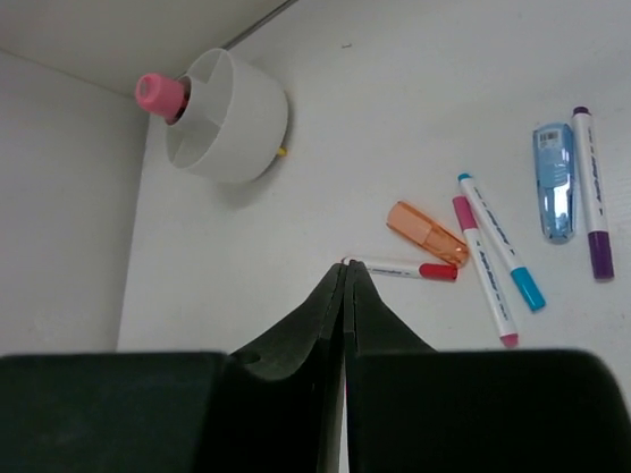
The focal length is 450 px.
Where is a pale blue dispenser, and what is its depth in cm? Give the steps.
Pixel: (554, 180)
Opposite edges: (551, 124), (560, 243)
Apparent size = sqrt((560 - 551)^2 + (243 - 124)^2) = 119 px
Physical size: about 8.8 cm
Distance = focal length * physical size / apparent size = 450 * 8.8 / 119 = 33.3 cm
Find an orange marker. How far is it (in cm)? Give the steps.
Pixel: (428, 233)
Opposite edges: (420, 248), (437, 222)
Apparent size = sqrt((437 - 420)^2 + (248 - 222)^2) = 31 px
Physical size: about 2.6 cm
Distance = focal length * physical size / apparent size = 450 * 2.6 / 31 = 37.7 cm
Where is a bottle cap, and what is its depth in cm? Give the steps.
Pixel: (158, 94)
Opposite edges: (137, 87), (185, 104)
Apparent size = sqrt((185 - 137)^2 + (104 - 87)^2) = 51 px
Physical size: about 5.2 cm
Distance = focal length * physical size / apparent size = 450 * 5.2 / 51 = 45.9 cm
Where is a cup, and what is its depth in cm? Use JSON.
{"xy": [233, 120], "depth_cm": 48.2}
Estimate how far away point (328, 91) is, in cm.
52.4
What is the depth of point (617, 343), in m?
0.282
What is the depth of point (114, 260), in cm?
81.0
